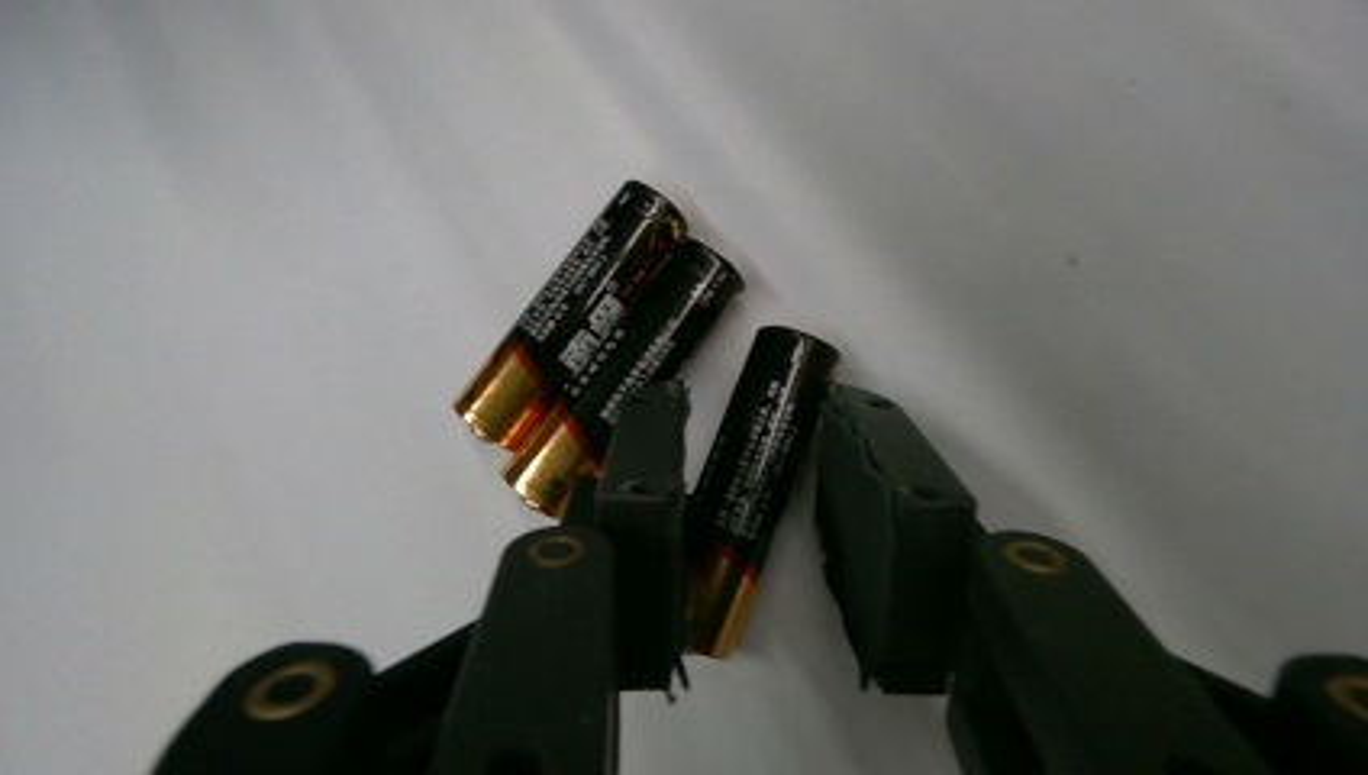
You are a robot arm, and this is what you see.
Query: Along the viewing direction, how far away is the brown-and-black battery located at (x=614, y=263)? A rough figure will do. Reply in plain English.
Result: The depth of the brown-and-black battery located at (x=614, y=263) is 11 cm.
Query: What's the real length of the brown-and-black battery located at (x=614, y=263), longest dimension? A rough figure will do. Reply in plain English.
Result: The real-world length of the brown-and-black battery located at (x=614, y=263) comes to approximately 5 cm.
